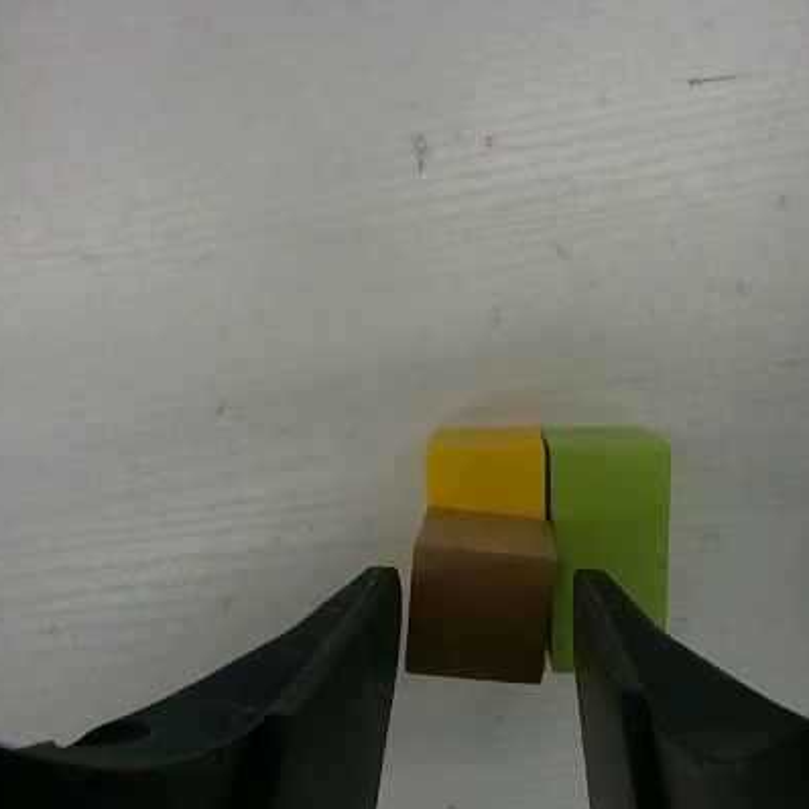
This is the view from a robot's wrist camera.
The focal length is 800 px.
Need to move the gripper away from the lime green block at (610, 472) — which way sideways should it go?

left

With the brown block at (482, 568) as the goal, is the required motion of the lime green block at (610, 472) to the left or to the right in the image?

left

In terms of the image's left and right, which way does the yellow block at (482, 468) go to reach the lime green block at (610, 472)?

right

